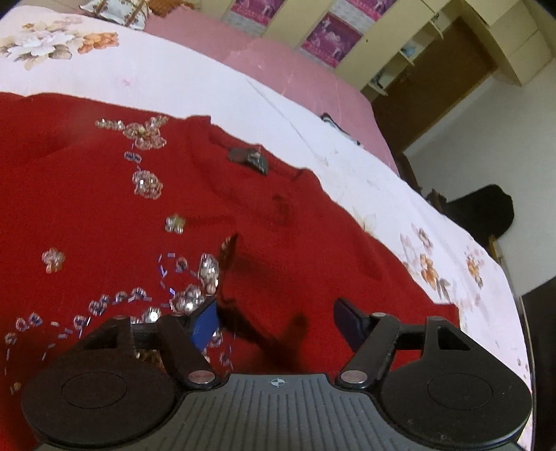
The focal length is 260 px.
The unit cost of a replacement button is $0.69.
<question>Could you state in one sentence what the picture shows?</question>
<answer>The picture shows a black gripper positioned over a red patterned garment that lies on a white floral fabric.</answer>
<question>If I'm looking through this camera, how far away is the red sweater located at (x=104, y=215), in cm? Leave out the unit.</question>
<answer>13.5</answer>
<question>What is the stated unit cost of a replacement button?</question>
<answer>$0.69</answer>
<question>I'd like to know which is nearer the camera: point (x=480, y=132) or the floral white bedsheet located at (x=434, y=250).</question>
<answer>floral white bedsheet located at (x=434, y=250)</answer>
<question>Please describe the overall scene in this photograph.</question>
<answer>A red garment with a small floral print is spread out on a white surface patterned with flowers and butterflies. Black gripper fingers reach in from the lower edge of the image. Pink and beige surfaces and several dark objects are visible in the background.</answer>
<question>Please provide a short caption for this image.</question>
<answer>Black gripper above a red floral garment</answer>
